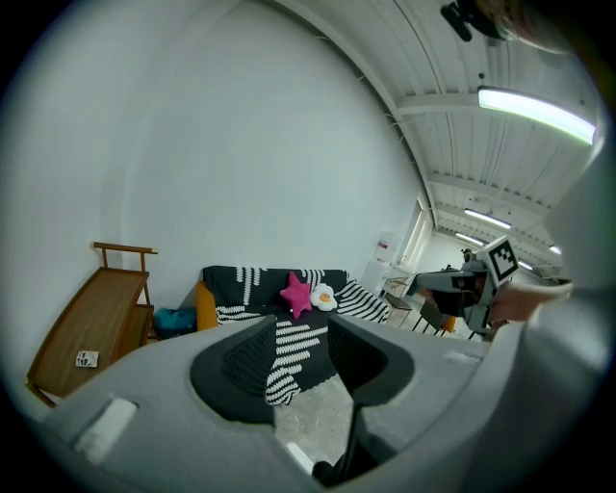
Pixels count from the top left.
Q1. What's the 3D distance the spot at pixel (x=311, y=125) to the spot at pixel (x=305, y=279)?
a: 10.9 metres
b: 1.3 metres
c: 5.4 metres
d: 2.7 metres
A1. b

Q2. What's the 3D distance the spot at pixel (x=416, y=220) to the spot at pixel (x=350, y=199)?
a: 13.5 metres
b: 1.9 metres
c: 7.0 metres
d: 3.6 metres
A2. d

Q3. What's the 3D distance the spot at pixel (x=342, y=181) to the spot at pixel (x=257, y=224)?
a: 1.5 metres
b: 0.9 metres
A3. b

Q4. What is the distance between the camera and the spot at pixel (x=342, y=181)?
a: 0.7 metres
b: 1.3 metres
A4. b

